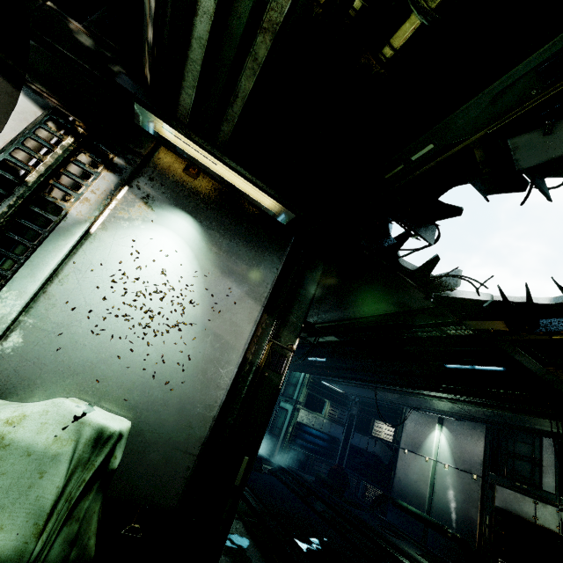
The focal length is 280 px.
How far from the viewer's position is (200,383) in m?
2.37

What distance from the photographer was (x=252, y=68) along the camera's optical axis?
1780 millimetres

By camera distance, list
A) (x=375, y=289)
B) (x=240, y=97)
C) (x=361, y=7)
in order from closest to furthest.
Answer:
(x=361, y=7), (x=240, y=97), (x=375, y=289)

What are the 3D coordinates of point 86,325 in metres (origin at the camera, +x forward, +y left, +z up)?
(2.09, 1.45, -0.33)

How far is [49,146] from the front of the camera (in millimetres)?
2227

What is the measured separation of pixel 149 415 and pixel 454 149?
3.13 m

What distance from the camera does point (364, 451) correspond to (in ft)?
45.9

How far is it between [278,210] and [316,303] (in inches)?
139

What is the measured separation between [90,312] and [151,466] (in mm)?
1227

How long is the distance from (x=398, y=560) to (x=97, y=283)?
974cm

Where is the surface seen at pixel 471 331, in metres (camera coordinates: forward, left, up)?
(4.57, -3.09, -0.81)

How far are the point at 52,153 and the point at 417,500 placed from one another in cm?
1445

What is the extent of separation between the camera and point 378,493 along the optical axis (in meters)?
12.2

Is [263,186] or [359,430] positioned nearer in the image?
[263,186]

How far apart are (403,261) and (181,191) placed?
325cm

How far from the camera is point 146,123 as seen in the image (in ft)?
8.19

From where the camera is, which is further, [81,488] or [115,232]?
[115,232]

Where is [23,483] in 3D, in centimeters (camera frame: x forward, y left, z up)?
(129, 119, -93)

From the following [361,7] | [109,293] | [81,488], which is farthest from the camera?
[109,293]

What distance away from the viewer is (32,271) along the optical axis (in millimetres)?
1993

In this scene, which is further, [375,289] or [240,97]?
[375,289]

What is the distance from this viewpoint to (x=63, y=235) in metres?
2.12

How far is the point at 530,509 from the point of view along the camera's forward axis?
814 cm
